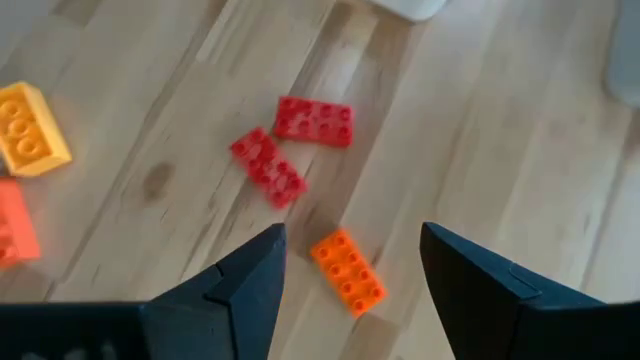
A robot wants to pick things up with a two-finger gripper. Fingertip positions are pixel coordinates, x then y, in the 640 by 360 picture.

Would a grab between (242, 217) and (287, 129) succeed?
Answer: No

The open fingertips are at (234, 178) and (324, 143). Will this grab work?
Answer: No

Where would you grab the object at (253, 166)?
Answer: [[243, 188], [294, 151]]

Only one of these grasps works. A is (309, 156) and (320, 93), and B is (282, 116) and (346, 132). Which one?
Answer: A

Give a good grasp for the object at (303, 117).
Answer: [[309, 153], [318, 95]]

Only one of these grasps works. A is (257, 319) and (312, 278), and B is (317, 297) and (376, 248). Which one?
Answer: B

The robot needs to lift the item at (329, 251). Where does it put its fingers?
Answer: [[319, 289], [371, 251]]

